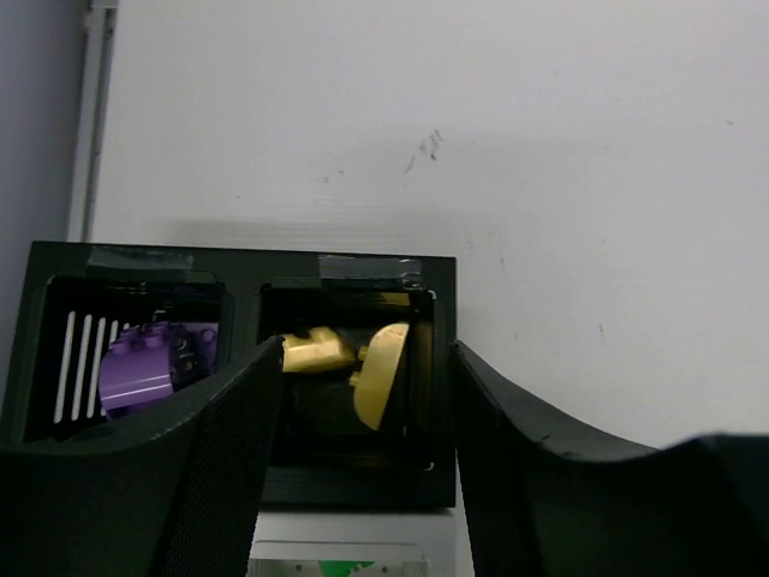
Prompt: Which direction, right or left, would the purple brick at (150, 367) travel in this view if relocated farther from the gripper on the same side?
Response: Left

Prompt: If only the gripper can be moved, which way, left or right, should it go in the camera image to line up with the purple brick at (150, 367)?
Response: Left

